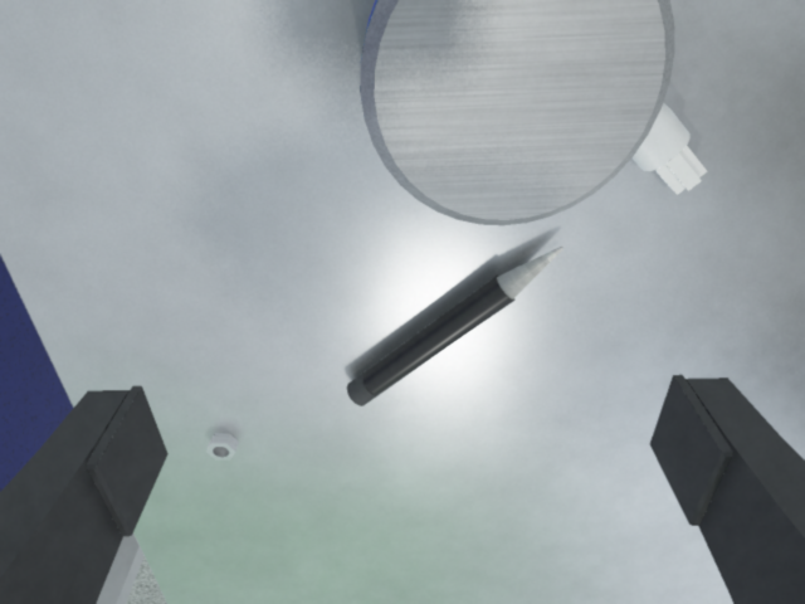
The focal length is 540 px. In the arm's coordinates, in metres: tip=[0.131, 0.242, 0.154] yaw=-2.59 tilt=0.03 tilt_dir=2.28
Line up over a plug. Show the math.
Plug: pixel (669, 152)
Spot straight below the gripper: (400, 179)
Error right in the image ~ 0.090 m
Error up in the image ~ -0.001 m
Image right, in the arm's axes = (cos(yaw), sin(yaw)) = (cos(-2.59), sin(-2.59)) = (-0.852, -0.524)
Image up, in the arm's axes = (-sin(yaw), cos(yaw)) = (0.524, -0.852)
Move = error right * image right + error up * image up = 0.090 * (-0.852, -0.524) + (-0.001) * (0.524, -0.852) = (-0.077, -0.046) m
Goal = tip + move = (0.131, 0.242) + (-0.077, -0.046) = (0.054, 0.196) m
Length of the move = sqrt((-0.077)**2 + (-0.046)**2) = 0.090 m
Lined up already (within 0.02 m)? 0.090 >= 0.02, so no
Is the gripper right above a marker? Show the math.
Marker: pixel (445, 330)
Spot straight below the gripper: (400, 179)
Error right in the image ~ 0.017 m
Error up in the image ~ -0.075 m
Image right, in the arm's axes = (cos(yaw), sin(yaw)) = (cos(-2.59), sin(-2.59)) = (-0.852, -0.524)
Image up, in the arm's axes = (-sin(yaw), cos(yaw)) = (0.524, -0.852)
Move = error right * image right + error up * image up = 0.017 * (-0.852, -0.524) + (-0.075) * (0.524, -0.852) = (-0.054, 0.055) m
Goal = tip + move = (0.131, 0.242) + (-0.054, 0.055) = (0.077, 0.297) m
Length of the move = sqrt((-0.054)**2 + 0.055**2) = 0.077 m
Lined up (within 0.02 m)? 0.077 >= 0.02, so no
